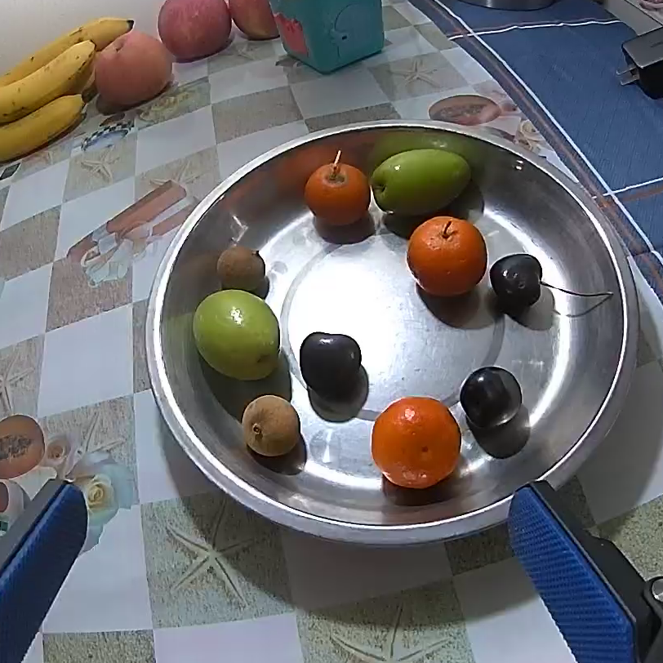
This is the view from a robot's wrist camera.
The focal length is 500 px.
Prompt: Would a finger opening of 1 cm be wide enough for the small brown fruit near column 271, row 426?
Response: no

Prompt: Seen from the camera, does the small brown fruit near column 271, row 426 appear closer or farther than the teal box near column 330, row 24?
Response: closer

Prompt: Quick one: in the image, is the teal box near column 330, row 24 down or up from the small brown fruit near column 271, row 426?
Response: up

